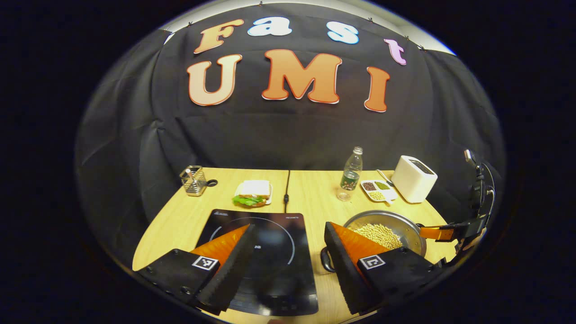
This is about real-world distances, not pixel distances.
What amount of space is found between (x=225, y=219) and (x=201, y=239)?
9.1 centimetres

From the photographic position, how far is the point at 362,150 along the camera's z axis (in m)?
0.716

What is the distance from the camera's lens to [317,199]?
493 mm

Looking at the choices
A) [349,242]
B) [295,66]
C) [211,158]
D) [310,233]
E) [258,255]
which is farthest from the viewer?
[211,158]

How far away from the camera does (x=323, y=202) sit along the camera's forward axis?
0.477m

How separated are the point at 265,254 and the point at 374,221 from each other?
321 millimetres

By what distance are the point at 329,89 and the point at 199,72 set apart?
0.643 metres

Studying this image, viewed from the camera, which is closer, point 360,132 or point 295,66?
point 295,66

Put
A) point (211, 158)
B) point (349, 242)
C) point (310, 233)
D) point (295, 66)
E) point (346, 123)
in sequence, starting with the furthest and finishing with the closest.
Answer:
point (211, 158), point (346, 123), point (295, 66), point (310, 233), point (349, 242)

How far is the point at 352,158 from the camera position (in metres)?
0.430

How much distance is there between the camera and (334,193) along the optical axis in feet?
1.742

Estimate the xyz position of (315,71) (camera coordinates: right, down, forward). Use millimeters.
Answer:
(114, -456, 493)

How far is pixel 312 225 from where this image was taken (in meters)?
0.377

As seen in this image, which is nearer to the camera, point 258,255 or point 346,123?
point 258,255

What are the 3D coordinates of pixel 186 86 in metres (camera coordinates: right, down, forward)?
(-0.533, -0.468, 0.502)

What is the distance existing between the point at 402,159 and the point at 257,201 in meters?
0.646

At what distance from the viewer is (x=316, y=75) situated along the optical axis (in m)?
0.502

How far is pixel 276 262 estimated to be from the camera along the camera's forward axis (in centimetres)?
22.1

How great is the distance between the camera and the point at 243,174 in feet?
2.085

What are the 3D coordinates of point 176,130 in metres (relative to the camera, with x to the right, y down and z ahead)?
(-0.671, -0.230, 0.643)

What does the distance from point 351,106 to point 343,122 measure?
0.097 metres

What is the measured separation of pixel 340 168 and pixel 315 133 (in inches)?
10.91

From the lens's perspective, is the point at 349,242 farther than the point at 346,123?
No
